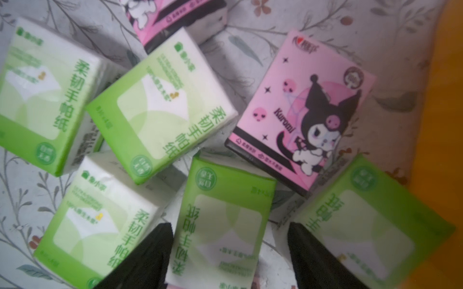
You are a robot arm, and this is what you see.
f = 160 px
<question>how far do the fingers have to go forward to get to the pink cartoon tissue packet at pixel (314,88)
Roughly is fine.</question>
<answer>3 cm</answer>
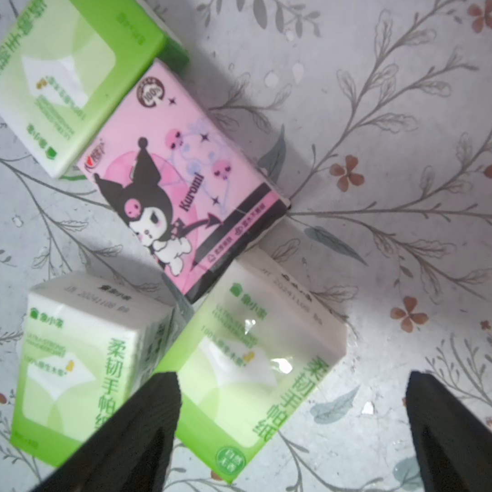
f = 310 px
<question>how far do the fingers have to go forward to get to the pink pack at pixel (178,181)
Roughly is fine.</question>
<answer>5 cm</answer>
